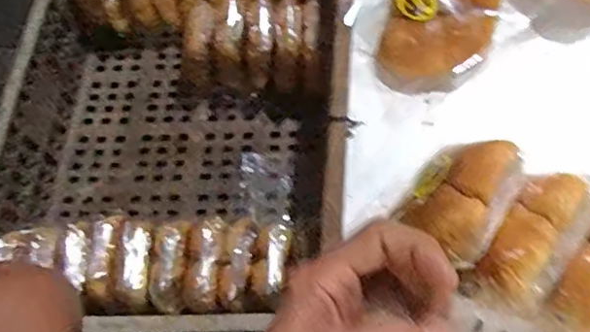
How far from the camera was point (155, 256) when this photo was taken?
721 millimetres

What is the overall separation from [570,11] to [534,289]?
32.1 cm

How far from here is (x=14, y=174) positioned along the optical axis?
83.6 cm

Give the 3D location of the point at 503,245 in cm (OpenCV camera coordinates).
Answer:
(14.6, 5.4, 42.0)

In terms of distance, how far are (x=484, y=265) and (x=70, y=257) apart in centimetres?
50.5

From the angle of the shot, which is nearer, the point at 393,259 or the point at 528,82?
the point at 393,259

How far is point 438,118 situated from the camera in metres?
0.557

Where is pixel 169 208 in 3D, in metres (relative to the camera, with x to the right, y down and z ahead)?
(-0.175, 0.057, 0.890)

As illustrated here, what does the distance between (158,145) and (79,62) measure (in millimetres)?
200

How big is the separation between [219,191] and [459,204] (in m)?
0.513

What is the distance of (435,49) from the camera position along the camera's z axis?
1.783ft

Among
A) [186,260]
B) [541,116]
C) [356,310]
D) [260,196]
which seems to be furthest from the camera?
[260,196]

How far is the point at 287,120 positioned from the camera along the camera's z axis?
2.966ft

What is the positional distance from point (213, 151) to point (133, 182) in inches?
4.77

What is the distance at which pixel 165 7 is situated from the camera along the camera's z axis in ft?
3.142

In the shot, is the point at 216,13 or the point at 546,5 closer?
the point at 546,5

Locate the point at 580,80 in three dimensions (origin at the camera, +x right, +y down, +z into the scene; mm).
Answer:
(265, -80, 540)

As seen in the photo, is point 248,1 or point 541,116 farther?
point 248,1

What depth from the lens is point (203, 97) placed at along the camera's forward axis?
949 mm

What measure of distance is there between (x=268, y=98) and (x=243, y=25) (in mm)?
117

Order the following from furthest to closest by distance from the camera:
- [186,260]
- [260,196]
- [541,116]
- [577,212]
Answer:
1. [260,196]
2. [186,260]
3. [541,116]
4. [577,212]

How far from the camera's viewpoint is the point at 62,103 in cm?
97.2

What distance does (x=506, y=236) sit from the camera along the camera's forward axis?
0.421 metres
